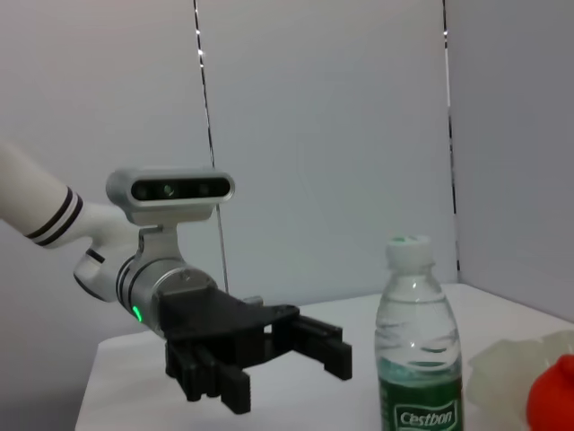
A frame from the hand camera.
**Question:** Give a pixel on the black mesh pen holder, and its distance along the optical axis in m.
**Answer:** Not visible.

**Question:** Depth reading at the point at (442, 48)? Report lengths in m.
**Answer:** Approx. 0.939m.

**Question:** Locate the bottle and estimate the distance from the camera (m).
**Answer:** (417, 340), 0.377m

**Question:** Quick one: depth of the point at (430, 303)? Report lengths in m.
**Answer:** Approx. 0.382m.

